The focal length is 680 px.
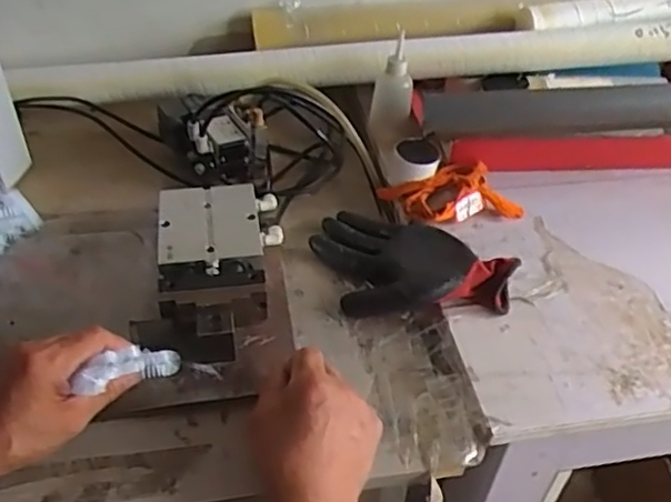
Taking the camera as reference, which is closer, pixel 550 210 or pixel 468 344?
pixel 468 344

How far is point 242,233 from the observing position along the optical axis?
0.667 meters

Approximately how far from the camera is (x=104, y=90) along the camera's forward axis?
83.7 cm

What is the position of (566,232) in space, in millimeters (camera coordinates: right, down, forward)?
(269, -21, 797)

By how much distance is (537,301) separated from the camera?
0.657 m

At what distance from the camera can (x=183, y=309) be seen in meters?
0.596

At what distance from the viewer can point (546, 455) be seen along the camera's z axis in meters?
0.642

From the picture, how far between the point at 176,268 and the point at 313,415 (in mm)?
221

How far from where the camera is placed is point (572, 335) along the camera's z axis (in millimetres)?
625

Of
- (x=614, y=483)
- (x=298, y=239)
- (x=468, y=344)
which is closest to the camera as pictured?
(x=468, y=344)

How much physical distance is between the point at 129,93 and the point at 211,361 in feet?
1.337

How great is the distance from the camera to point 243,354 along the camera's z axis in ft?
1.997

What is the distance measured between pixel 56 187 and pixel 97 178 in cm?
4.7

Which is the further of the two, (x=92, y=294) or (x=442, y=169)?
(x=442, y=169)

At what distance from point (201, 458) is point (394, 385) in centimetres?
17.7

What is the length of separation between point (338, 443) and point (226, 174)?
0.392 metres

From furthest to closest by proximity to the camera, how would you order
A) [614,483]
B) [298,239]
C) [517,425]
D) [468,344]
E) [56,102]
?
[614,483], [56,102], [298,239], [468,344], [517,425]

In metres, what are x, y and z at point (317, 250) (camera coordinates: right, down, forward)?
(-0.019, -0.001, 0.714)

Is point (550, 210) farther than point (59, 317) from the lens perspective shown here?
Yes

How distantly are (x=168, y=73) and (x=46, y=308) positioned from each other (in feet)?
1.127

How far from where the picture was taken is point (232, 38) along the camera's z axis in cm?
92.5

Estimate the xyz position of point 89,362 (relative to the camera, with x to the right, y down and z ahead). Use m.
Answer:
(-0.181, 0.082, 0.502)

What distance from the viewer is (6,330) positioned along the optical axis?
0.612 m
